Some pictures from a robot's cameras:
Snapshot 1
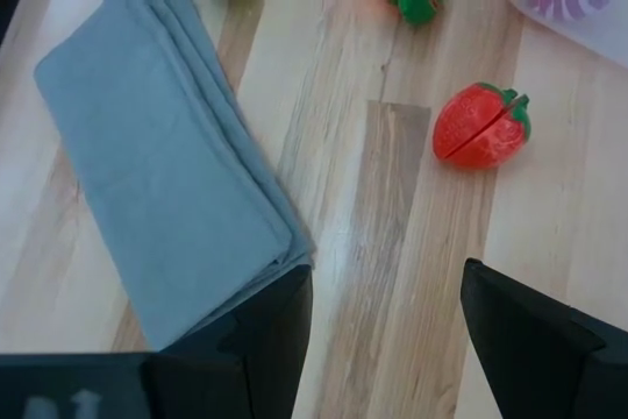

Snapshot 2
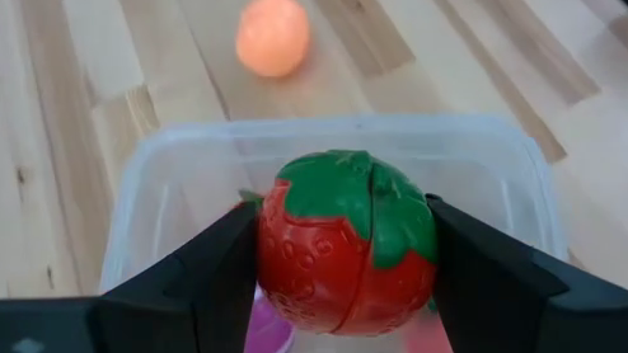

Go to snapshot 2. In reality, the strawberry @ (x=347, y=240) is 3.8 cm wide.
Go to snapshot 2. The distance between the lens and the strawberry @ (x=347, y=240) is 8.0 cm.
